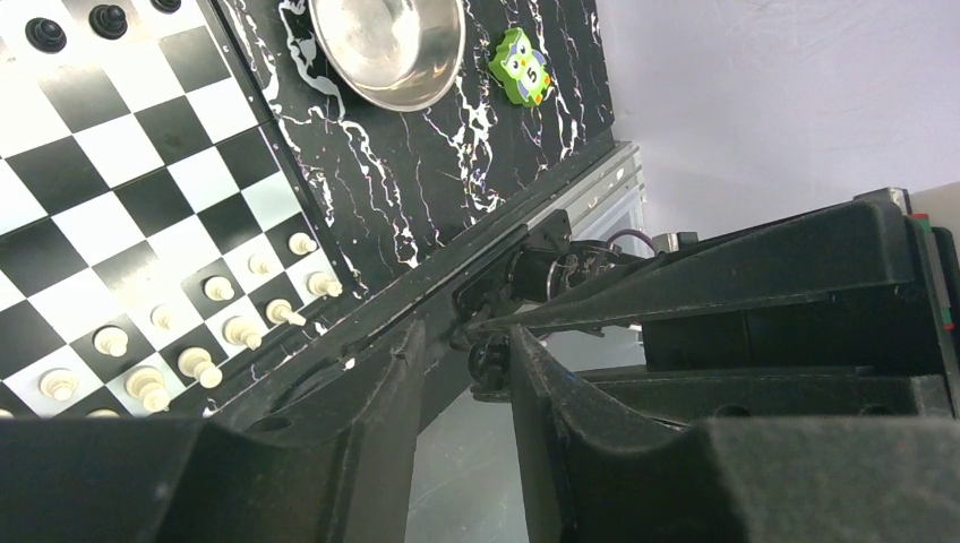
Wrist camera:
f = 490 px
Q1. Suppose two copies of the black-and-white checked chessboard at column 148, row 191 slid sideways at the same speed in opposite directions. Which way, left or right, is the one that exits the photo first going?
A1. left

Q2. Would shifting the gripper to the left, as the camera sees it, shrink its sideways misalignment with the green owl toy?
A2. no

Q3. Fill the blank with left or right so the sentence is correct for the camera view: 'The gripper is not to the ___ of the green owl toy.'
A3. right

